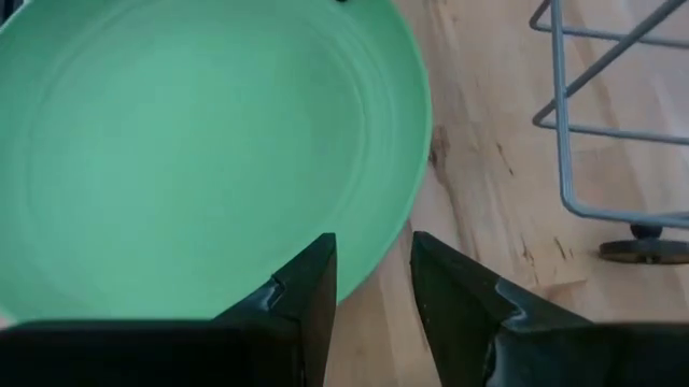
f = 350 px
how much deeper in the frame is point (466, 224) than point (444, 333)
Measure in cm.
13.8 cm
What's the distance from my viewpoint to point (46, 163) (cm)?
21.2 cm
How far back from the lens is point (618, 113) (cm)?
24.6 cm
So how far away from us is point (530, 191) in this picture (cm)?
22.9 cm
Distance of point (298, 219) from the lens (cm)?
20.9 cm
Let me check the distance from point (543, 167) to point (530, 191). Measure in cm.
2.1 cm
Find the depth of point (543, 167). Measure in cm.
23.4 cm
